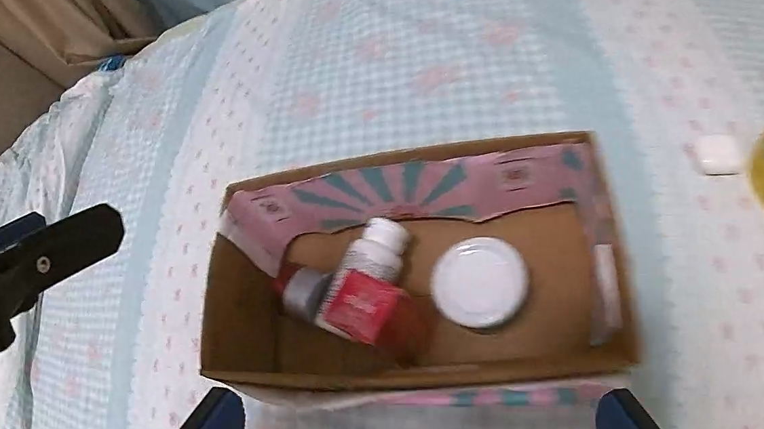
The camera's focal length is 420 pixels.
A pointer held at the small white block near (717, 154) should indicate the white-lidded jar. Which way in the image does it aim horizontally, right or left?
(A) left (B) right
(A)
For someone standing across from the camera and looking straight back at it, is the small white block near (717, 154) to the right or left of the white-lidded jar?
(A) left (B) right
(A)
